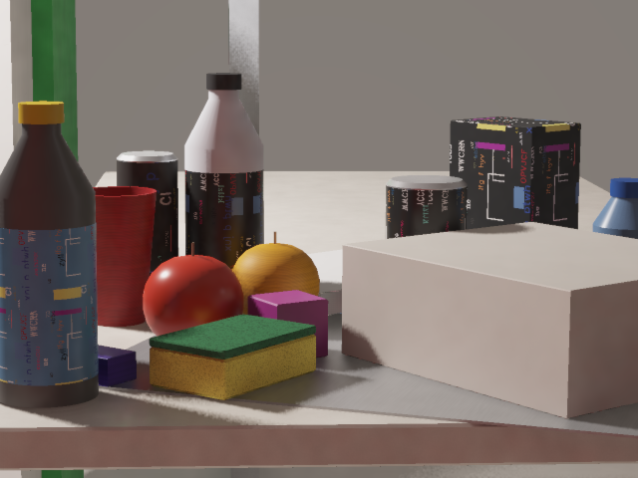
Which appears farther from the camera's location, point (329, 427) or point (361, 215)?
point (361, 215)

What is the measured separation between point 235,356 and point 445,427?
153 mm

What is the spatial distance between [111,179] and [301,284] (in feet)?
3.56

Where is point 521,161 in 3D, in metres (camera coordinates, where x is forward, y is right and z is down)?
(1.384, 0.172, -0.066)

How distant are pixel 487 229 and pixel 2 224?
415 millimetres

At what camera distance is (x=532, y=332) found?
1072mm

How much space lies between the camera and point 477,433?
105.1 cm

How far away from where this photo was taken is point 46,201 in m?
1.06

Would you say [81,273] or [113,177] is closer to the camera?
[81,273]

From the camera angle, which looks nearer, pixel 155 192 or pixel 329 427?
pixel 329 427

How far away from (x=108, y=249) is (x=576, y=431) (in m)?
0.46

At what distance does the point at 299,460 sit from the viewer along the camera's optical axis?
1047 mm

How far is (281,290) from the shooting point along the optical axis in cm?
130.0

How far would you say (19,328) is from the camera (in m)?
1.07

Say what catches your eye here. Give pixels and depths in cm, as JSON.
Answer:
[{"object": "bottle", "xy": [223, 176], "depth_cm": 136.7}, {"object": "box", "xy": [500, 313], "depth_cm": 109.4}]

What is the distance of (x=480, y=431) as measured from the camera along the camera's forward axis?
1.05 metres

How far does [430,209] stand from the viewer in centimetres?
129.3

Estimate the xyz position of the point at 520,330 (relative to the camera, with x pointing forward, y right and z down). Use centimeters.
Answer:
(108.1, 13.4, 6.1)
